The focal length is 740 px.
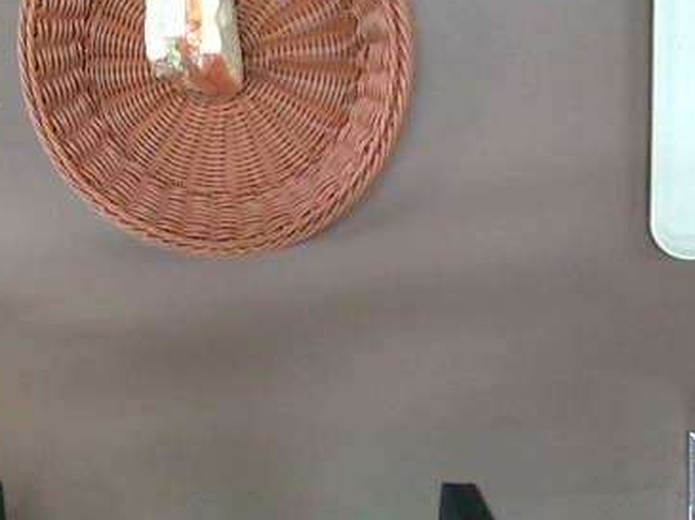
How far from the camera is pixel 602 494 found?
27.63 inches

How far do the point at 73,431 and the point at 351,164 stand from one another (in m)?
0.381

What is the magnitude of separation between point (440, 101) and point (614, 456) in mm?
358

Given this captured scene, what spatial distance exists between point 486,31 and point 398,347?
0.898ft

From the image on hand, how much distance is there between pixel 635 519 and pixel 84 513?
53.1 cm

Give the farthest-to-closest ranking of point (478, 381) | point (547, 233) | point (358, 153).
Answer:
point (478, 381)
point (547, 233)
point (358, 153)

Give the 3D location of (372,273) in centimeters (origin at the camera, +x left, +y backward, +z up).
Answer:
(-2.0, -64.1, -1.2)

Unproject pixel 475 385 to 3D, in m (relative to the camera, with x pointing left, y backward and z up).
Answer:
(-0.112, -0.672, -0.112)

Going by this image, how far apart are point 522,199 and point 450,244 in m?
0.069

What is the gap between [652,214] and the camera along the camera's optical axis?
0.618 metres

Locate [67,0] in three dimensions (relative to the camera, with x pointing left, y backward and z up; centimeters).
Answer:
(21.3, -54.2, 19.7)

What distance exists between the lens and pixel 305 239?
2.076 ft

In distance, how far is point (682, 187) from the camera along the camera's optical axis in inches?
24.07

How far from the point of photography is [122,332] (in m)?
0.663

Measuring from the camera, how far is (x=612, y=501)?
704 millimetres

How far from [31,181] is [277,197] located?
0.719 ft

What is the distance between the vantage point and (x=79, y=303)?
2.148 ft

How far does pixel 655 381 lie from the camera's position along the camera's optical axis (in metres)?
0.666

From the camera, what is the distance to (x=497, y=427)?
68.4 cm

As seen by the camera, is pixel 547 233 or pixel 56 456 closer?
pixel 547 233

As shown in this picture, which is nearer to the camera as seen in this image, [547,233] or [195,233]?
[195,233]

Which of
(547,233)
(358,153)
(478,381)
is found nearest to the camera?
(358,153)

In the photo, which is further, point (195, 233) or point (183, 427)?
point (183, 427)
